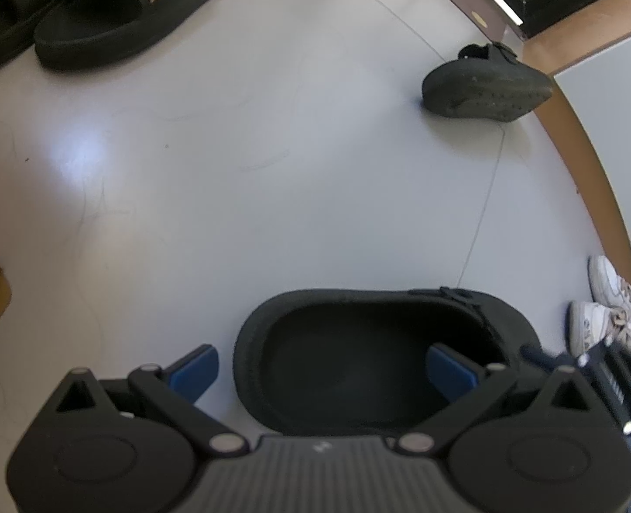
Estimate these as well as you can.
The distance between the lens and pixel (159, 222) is 8 inches.
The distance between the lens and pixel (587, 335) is 15 inches.
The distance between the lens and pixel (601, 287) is 19 inches.
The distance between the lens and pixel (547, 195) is 18 inches.
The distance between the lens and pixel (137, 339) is 7 inches.
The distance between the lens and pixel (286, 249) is 9 inches.
